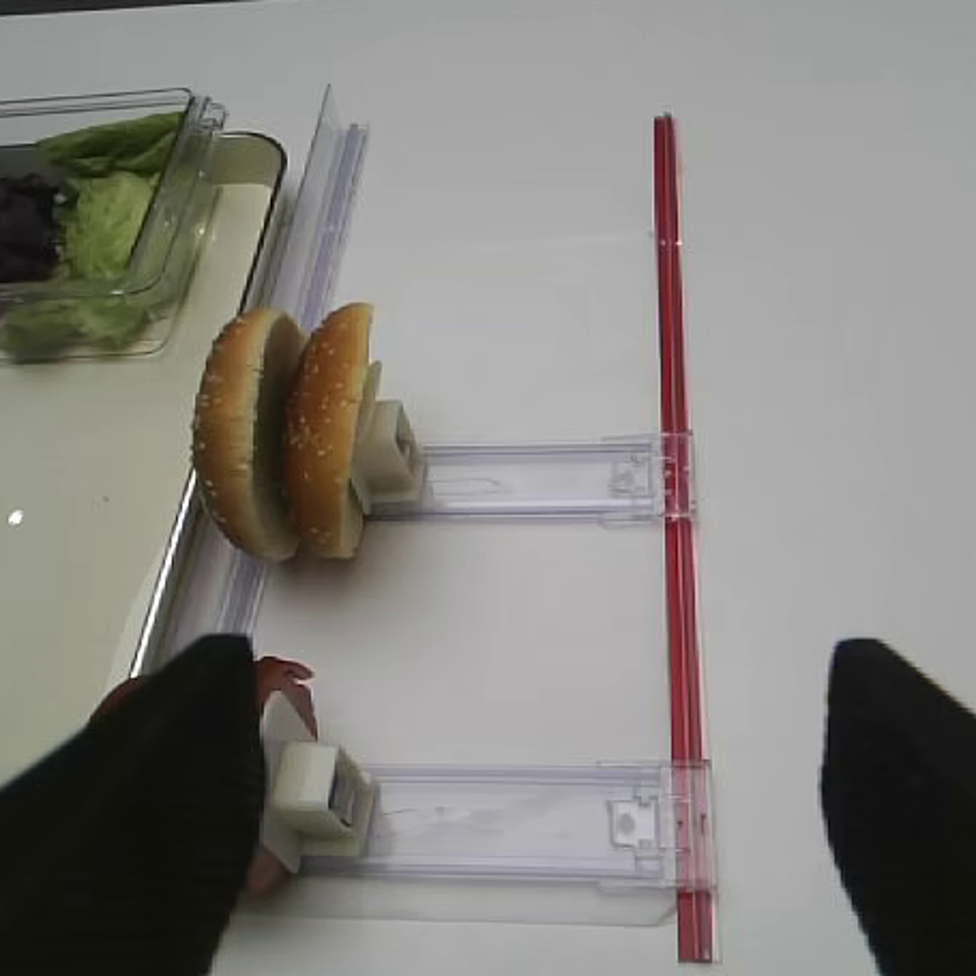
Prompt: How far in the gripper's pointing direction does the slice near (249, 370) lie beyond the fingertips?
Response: 22.2 centimetres

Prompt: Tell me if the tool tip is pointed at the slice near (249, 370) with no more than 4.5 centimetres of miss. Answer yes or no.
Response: No

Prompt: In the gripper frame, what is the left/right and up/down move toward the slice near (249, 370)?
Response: Left by 9.3 centimetres; down by 3.2 centimetres

